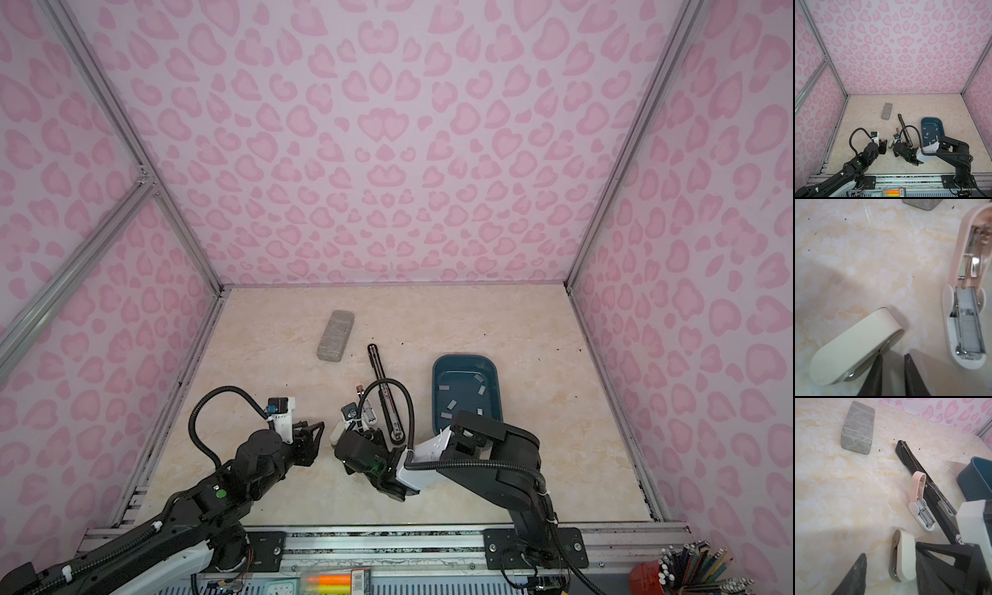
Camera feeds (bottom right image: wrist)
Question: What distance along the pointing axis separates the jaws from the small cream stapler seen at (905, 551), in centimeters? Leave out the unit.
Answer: 4

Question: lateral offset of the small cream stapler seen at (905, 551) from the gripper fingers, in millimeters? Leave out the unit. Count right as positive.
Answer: 21

